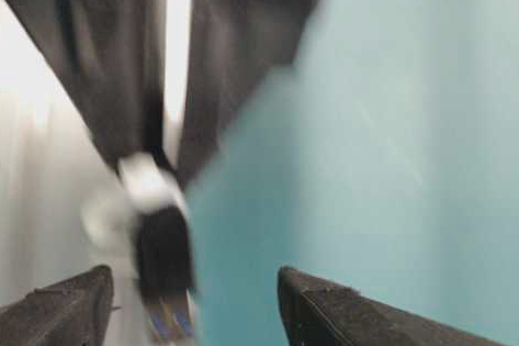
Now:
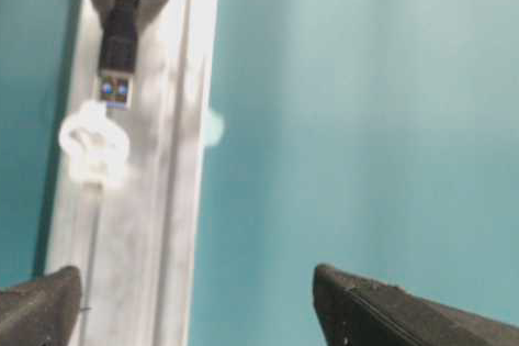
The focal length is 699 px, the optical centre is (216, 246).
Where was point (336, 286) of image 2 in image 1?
on the gripper
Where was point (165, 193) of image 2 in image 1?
out of view
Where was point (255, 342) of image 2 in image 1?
out of view
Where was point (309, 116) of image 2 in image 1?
out of view
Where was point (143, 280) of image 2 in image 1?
out of view
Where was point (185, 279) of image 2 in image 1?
out of view
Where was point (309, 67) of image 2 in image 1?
out of view
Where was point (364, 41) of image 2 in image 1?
out of view
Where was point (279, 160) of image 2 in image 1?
out of view
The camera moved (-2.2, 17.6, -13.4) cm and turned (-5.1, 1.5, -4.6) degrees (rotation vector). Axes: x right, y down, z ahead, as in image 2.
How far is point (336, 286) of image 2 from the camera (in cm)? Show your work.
In image 1: it moves with the camera, so can't triangulate
Estimated depth ≈ 13.6 cm
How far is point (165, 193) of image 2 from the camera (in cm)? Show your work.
In image 1: out of view, so can't triangulate
Estimated depth ≈ 28.8 cm
